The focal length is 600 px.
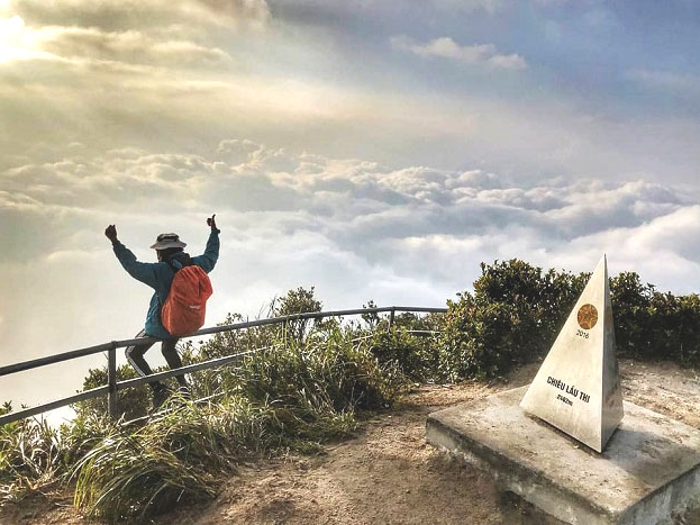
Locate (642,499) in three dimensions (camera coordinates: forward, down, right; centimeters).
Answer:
(406, 161, 199)

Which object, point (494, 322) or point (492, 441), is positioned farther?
point (494, 322)

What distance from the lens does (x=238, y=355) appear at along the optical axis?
626 centimetres

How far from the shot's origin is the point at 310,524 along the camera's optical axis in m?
4.08

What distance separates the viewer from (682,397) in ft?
21.9

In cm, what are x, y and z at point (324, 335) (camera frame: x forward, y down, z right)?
(660, 81, -28)

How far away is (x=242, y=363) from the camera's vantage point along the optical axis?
600cm

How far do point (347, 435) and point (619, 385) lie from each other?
7.66ft

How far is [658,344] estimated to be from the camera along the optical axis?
7778mm

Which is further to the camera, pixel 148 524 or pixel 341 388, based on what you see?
pixel 341 388

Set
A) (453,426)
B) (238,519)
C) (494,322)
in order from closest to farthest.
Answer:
(238,519) < (453,426) < (494,322)

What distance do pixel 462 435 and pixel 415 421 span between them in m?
0.97

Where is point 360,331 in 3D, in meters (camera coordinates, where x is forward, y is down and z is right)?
(7.94, 0.91, 0.13)

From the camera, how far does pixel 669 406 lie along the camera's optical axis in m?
6.38

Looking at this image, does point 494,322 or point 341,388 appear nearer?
point 341,388

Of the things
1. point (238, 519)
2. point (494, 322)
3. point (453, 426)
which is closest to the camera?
point (238, 519)

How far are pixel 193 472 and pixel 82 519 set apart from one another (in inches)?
34.2

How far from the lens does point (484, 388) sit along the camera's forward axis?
707 cm

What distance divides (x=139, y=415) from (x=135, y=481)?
4296mm

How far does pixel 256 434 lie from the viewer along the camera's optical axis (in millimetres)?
5138

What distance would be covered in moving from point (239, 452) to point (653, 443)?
337 cm

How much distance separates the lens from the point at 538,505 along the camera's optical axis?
428 cm

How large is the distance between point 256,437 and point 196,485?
0.75 metres
